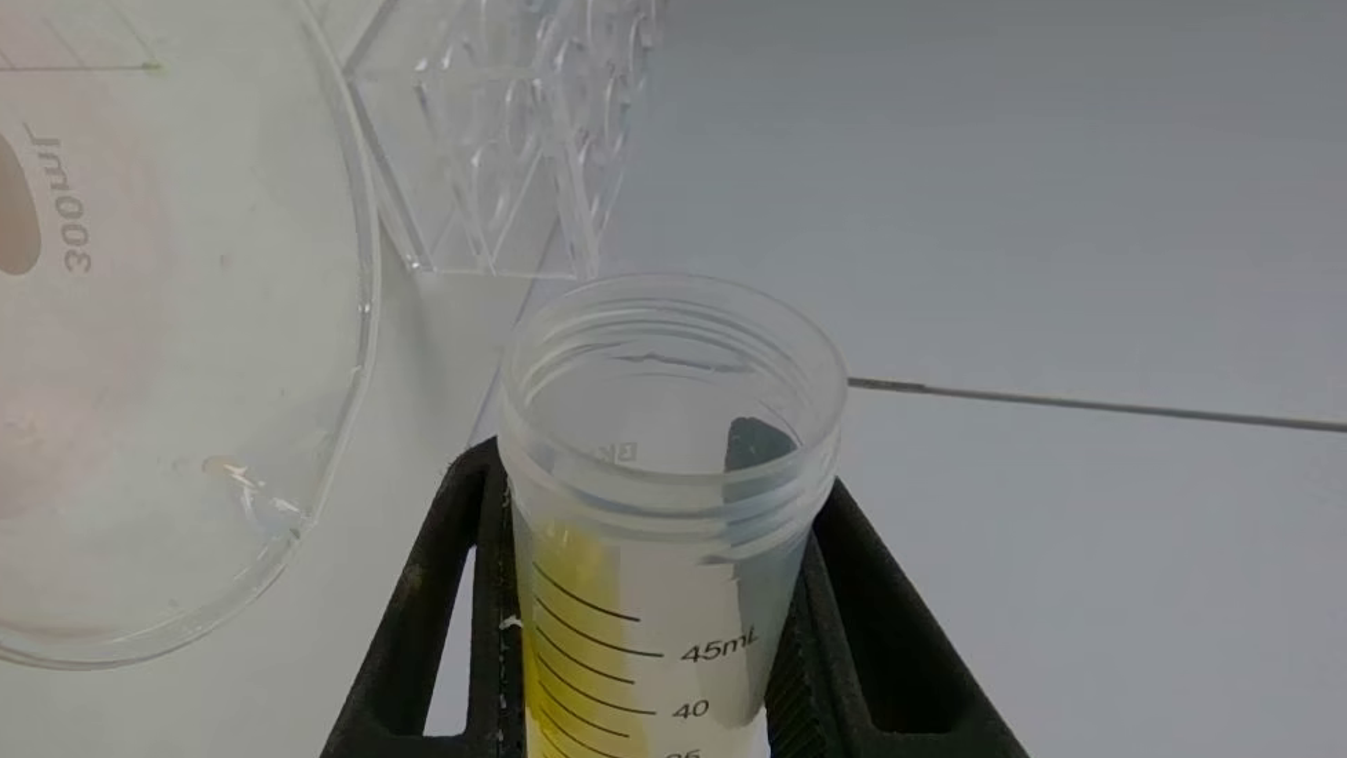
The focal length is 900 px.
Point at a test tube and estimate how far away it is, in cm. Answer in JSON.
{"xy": [661, 525], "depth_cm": 9.1}
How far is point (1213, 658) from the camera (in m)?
0.310
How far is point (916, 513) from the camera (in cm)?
36.1
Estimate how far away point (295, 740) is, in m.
0.317
